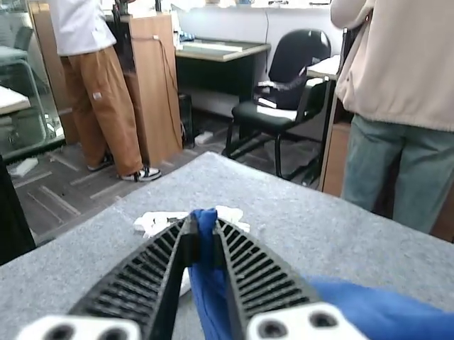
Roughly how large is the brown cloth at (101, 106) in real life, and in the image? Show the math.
True size ≈ 73.9 cm
Edge pixels: (89, 53), (118, 173)
Apparent size = √((118 - 89)² + (173 - 53)²) = 123 px
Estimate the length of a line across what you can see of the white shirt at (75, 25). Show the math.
True size ≈ 26.1 cm
Edge pixels: (53, 29), (104, 20)
Apparent size = √((104 - 53)² + (29 - 20)²) = 52 px
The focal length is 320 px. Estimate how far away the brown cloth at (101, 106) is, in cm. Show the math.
Depth = focal length × true size / apparent size = 320 × 73.9 / 123 = 192.3 cm
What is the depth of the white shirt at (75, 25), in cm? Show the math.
Depth = focal length × true size / apparent size = 320 × 26.1 / 52 = 160.6 cm
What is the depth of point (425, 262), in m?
0.504
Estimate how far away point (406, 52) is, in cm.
84.7
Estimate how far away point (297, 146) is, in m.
2.459
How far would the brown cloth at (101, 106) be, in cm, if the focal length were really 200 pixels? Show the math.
Depth = focal length × true size / apparent size = 200 × 73.9 / 123 = 120.2 cm
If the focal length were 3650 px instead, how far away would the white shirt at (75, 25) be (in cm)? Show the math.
Depth = focal length × true size / apparent size = 3650 × 26.1 / 52 = 1832.0 cm
